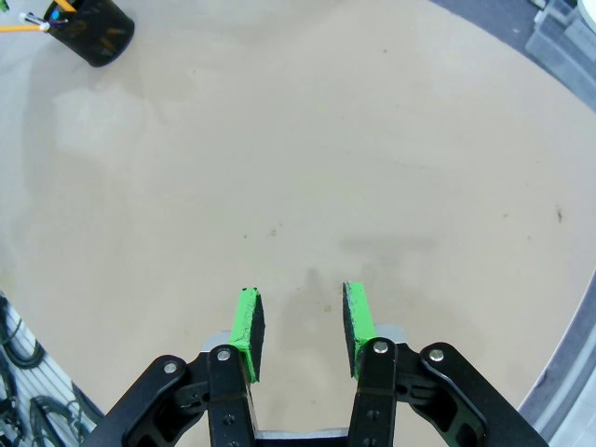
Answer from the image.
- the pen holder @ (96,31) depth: 0.287 m
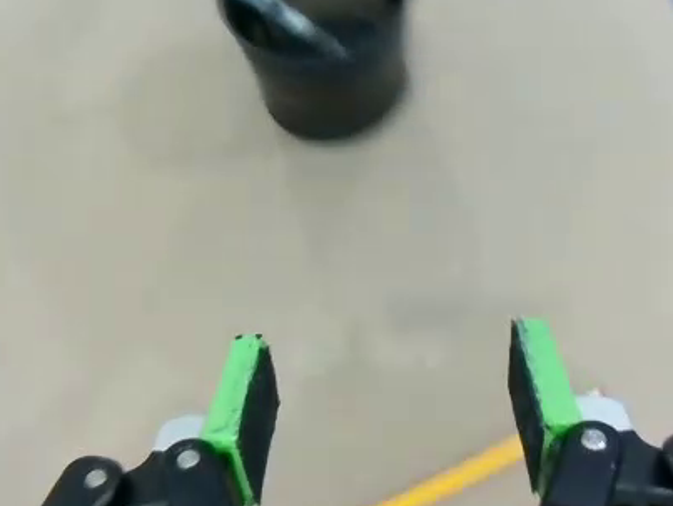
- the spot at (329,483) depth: 0.292 m
